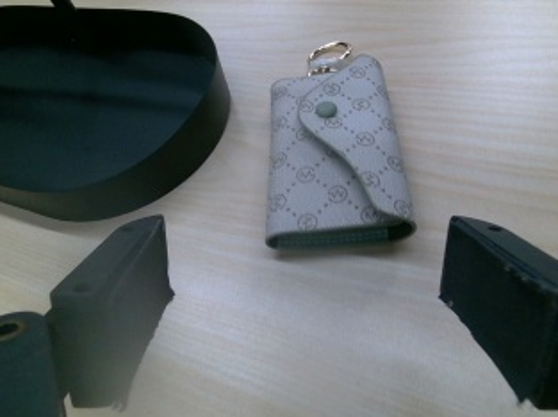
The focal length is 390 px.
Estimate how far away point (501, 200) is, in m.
0.177
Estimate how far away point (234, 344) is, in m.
0.164
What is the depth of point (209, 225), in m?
0.199
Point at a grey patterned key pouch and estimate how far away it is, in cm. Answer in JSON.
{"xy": [341, 204], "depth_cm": 16.8}
